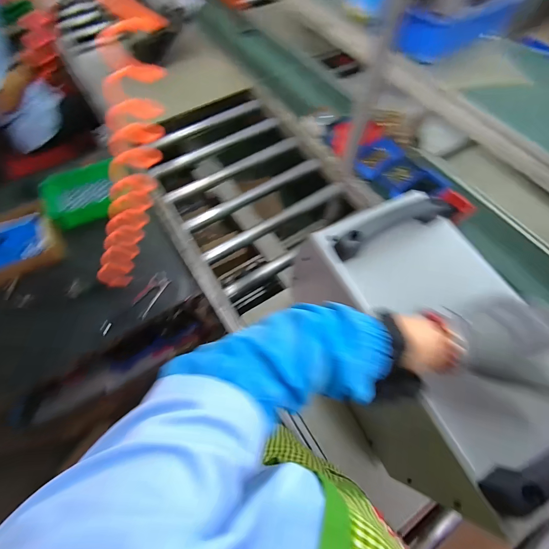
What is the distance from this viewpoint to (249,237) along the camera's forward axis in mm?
977

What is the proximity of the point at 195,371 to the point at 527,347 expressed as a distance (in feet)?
1.11

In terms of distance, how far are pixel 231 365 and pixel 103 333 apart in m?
0.69

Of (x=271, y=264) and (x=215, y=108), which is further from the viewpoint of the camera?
(x=215, y=108)

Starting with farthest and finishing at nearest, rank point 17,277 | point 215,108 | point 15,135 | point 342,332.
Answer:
1. point 15,135
2. point 215,108
3. point 17,277
4. point 342,332

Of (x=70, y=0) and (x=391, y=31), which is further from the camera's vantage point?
(x=70, y=0)

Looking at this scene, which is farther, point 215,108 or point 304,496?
point 215,108

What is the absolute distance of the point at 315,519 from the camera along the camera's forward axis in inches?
7.98

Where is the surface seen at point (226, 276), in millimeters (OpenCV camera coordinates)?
(-195, 8, 1148)

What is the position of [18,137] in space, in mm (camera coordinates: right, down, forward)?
(-1275, -681, 1402)

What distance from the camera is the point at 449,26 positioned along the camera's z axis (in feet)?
2.11

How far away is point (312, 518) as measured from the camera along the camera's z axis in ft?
0.67

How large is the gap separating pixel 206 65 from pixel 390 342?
1.87 metres

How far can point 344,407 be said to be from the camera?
27.22 inches

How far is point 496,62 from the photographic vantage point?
0.65 metres

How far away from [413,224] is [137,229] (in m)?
0.62

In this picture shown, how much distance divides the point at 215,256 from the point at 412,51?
0.76 meters

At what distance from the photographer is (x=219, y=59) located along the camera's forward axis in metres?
1.60

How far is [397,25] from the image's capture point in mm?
680

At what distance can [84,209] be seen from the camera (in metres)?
0.93

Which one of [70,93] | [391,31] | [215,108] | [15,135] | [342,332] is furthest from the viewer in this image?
[70,93]

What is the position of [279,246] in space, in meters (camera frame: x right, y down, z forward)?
(0.022, -0.119, 1.210)

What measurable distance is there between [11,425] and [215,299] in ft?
2.36
